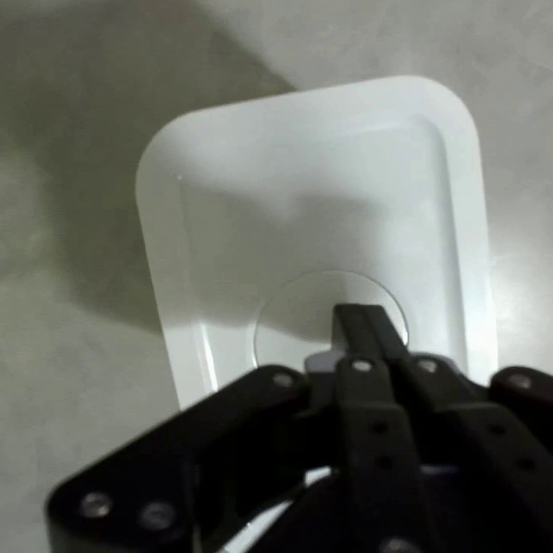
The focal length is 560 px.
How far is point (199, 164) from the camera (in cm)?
17.2
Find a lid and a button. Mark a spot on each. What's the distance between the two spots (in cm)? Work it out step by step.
Lid: at (301, 200), depth ≈ 17.6 cm
Button: at (297, 314), depth ≈ 18.4 cm
Difference in the image plane ≈ 3.6 cm
Depth difference = 18.4 - 17.6 = 0.8 cm
Distance = √(difference in the image plane² + depth difference²) = √(3.6² + 0.8²) = 3.7 cm
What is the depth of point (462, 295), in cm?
18.3
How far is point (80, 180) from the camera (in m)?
0.331
